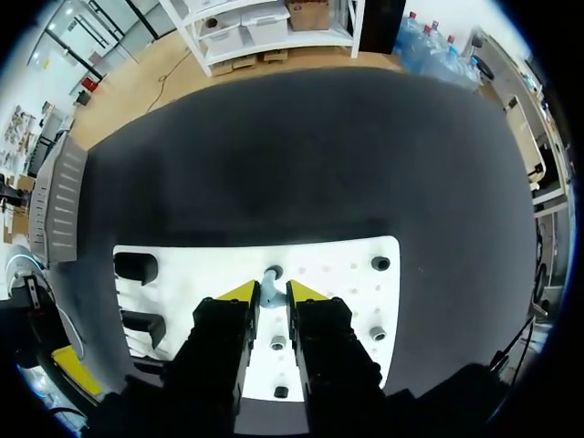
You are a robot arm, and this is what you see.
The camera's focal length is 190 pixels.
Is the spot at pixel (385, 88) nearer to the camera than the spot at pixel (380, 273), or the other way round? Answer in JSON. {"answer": "spot at pixel (380, 273)"}
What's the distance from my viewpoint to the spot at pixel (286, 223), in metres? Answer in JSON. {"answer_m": 0.153}
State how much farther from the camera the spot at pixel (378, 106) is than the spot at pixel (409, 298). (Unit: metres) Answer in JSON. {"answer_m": 0.031}
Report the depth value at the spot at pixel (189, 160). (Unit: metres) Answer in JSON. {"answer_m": 0.176}
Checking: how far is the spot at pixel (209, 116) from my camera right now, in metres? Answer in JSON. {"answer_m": 0.183}
